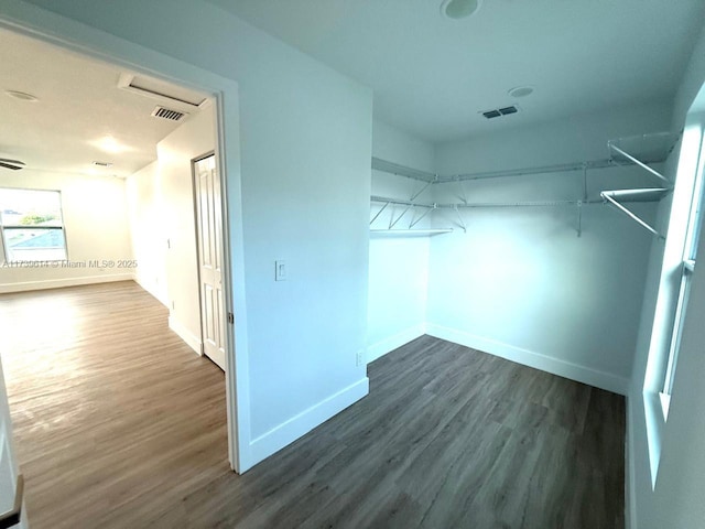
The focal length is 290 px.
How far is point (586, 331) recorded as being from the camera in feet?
8.97

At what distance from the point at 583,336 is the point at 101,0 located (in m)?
3.95

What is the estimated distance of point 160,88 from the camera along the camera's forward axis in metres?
2.21

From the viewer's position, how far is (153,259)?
18.5 feet

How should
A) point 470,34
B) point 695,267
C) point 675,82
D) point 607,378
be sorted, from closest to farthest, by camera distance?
point 695,267, point 470,34, point 675,82, point 607,378

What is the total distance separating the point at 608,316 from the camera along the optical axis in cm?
261

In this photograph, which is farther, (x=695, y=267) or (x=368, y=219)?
(x=368, y=219)

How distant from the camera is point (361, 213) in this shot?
2.31m

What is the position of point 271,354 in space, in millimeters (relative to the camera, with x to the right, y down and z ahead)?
(-517, 574, 1849)

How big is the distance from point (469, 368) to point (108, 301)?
6211 millimetres

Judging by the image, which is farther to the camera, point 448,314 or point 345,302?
point 448,314

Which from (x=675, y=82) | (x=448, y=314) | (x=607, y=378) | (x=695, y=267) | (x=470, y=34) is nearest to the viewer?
(x=695, y=267)

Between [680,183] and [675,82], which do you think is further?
[675,82]

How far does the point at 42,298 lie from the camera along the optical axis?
5.53 m

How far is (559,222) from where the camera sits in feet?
9.25

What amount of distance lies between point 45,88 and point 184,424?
2778mm

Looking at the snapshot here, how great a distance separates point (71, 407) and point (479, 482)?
122 inches

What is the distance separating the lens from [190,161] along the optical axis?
10.0 feet

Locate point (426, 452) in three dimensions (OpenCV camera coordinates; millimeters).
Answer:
(499, 1260, 1941)

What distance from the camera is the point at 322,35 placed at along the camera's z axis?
161 cm

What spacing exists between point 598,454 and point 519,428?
46 centimetres

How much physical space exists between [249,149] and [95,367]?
9.83 feet

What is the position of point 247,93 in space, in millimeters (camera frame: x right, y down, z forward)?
(-566, -922, 1558)
